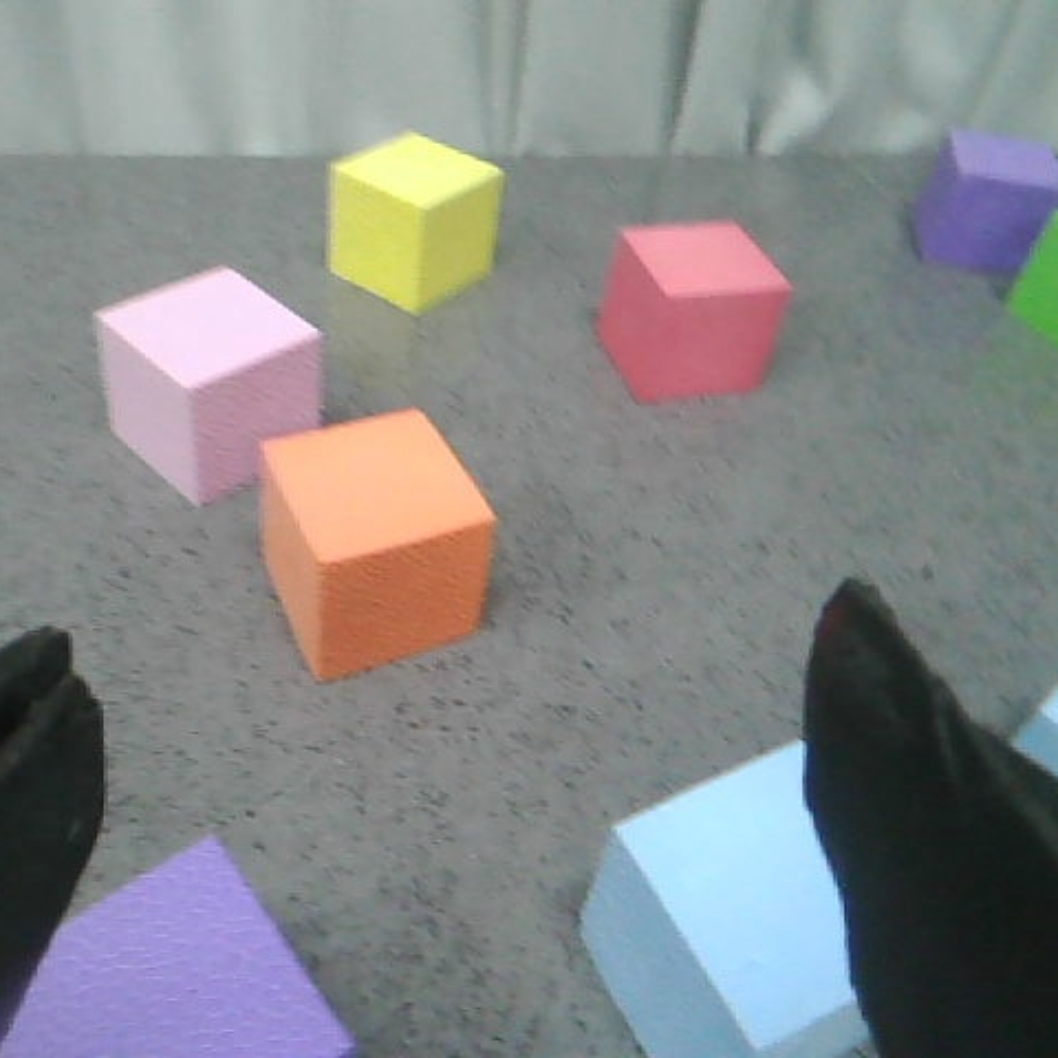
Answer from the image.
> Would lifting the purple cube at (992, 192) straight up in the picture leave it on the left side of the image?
no
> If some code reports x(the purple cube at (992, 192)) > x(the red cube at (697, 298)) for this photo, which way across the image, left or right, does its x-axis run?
right
